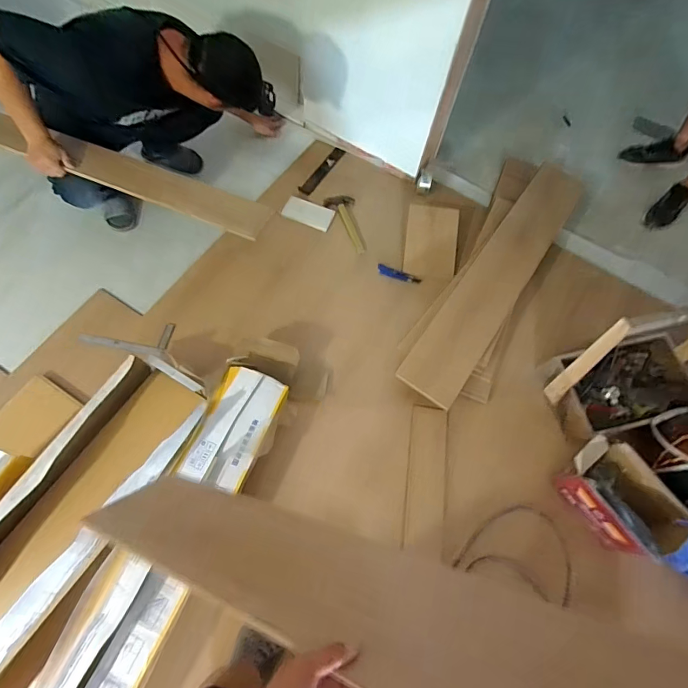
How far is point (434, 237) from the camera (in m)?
1.561
